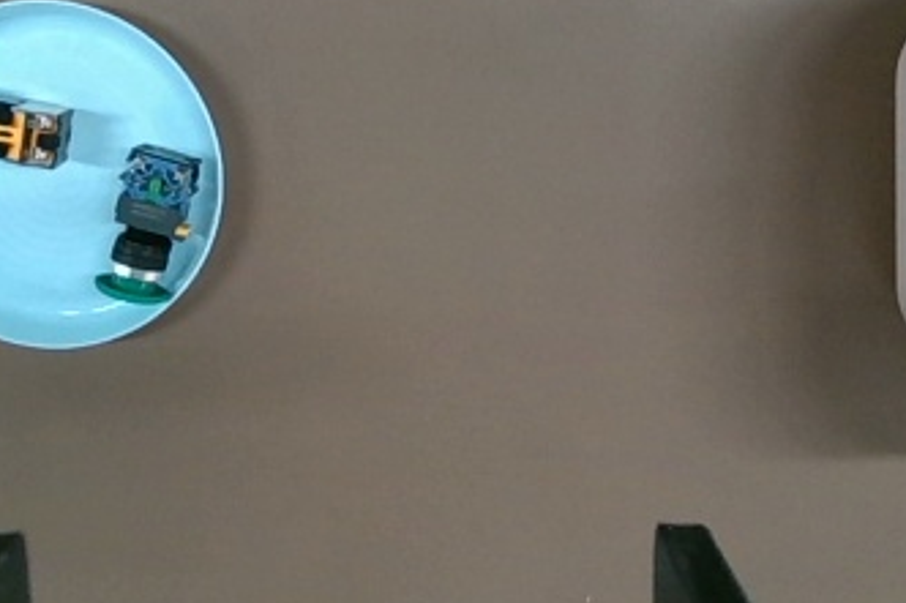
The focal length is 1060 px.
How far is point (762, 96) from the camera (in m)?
0.555
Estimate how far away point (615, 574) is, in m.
0.591
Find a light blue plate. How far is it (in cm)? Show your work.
Position in the image: (4, 244)
Edges: (47, 1), (47, 347)
Span in the image = 347 − 1 = 346 px
Real span ≈ 18.4 cm
Distance = focal length × real span ÷ span in the image = 1060 × 18.4 ÷ 346 = 56.4 cm
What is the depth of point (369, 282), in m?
0.572
